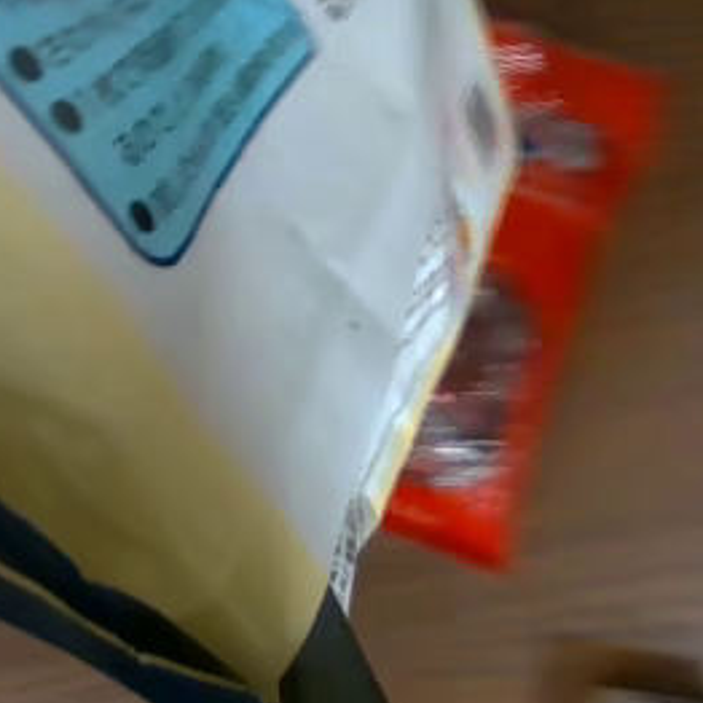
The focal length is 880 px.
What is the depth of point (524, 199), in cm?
26.9
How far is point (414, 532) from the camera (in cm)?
28.9
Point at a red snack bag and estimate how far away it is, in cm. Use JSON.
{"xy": [586, 103], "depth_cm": 27.9}
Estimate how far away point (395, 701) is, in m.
0.313
